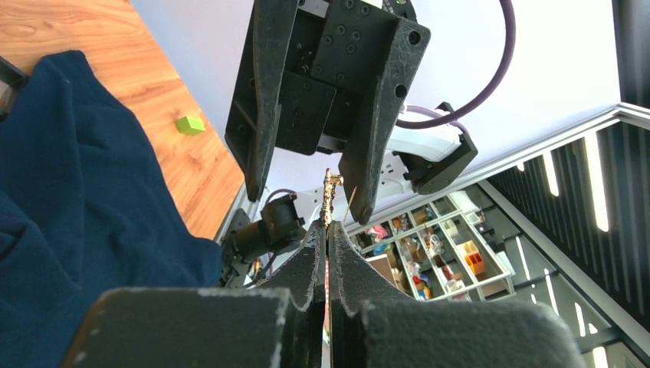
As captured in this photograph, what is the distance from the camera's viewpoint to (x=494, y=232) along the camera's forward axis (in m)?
4.766

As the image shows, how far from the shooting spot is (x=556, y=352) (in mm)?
31

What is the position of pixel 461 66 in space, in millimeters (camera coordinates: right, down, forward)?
(312, -289, 785)

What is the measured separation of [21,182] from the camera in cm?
27.9

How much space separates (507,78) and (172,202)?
78.1cm

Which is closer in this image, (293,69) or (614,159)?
(293,69)

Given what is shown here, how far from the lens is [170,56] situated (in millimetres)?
749

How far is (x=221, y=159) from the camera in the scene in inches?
28.36

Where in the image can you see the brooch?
(331, 192)

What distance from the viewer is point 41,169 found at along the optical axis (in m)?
0.292

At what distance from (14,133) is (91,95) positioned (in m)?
0.142

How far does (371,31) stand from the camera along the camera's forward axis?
195 mm

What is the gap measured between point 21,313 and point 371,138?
214mm

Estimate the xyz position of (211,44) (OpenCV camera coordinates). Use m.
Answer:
(-0.269, -0.322, 0.742)

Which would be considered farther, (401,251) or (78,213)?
(401,251)

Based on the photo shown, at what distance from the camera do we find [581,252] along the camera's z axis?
3.894 meters

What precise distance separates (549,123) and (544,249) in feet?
13.820

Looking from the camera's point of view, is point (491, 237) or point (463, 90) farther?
point (491, 237)
